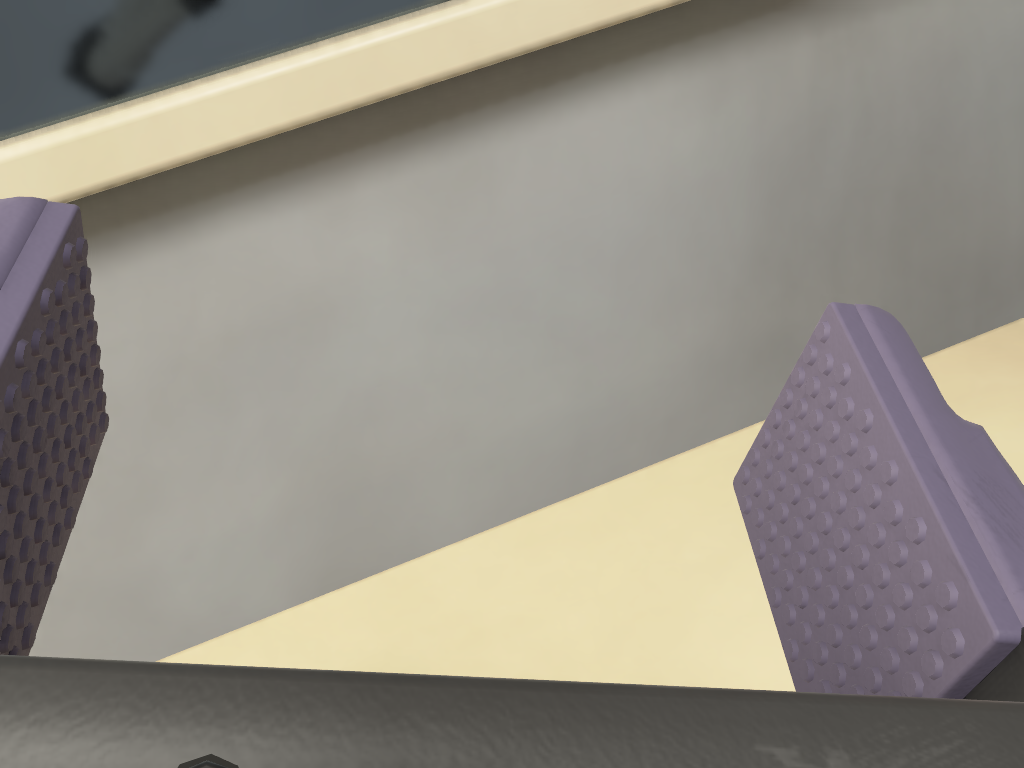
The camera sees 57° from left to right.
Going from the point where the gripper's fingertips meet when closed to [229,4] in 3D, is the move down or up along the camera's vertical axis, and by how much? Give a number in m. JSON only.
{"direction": "up", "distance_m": 0.270}

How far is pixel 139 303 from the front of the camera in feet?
2.626

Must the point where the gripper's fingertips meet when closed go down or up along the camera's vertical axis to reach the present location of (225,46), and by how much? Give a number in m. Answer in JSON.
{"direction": "up", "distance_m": 0.243}

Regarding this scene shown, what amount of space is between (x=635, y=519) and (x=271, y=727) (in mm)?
507

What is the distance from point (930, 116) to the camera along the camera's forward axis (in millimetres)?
947

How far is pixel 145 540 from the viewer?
90.0 cm

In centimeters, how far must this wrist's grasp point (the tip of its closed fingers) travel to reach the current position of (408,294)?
74.6

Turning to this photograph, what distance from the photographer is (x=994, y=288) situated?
3.519 ft

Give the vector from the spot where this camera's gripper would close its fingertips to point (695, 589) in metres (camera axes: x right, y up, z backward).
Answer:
(0.104, -0.111, -0.368)

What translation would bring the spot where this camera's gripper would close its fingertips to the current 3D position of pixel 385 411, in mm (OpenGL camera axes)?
(-115, -29, -783)

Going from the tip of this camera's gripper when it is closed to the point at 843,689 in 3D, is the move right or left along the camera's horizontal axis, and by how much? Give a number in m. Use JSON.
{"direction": "right", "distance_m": 0.048}

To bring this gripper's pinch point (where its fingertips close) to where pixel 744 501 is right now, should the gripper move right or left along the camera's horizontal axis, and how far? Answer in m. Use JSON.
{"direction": "right", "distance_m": 0.043}

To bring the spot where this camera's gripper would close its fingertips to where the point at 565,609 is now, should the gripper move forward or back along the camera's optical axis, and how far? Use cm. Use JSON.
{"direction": "forward", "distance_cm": 37.9}

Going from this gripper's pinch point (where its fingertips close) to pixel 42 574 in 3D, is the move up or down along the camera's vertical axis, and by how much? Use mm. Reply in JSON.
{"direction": "down", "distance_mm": 25}

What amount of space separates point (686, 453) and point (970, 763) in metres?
0.535

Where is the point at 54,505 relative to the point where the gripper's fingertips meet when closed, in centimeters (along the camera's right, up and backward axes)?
(-4.6, -1.7, 2.1)

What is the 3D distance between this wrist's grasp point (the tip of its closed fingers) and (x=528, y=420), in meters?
0.837

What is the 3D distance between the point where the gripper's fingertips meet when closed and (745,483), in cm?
5.0

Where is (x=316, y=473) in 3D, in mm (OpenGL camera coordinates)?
(-191, -87, -922)

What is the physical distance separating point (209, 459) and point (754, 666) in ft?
1.943
